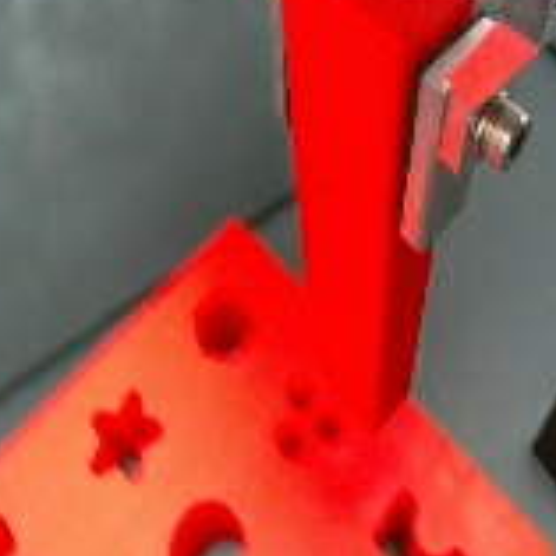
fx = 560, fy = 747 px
From the camera, how far is the point at x=405, y=362 (inches)?
8.2 in
Tell me how far into the scene the point at x=207, y=377 sits, measured from the camera. Give it in inches.
12.2 in
closer to camera: the point at x=104, y=302 or the point at x=398, y=497?
The point at x=398, y=497
Let me check the distance from the point at x=398, y=497 to the point at x=104, y=302. Give it in inches.
8.5 in
Judging by depth only, is the point at x=370, y=292 nearer to the viewer than the point at x=175, y=217? (Y/N)
Y
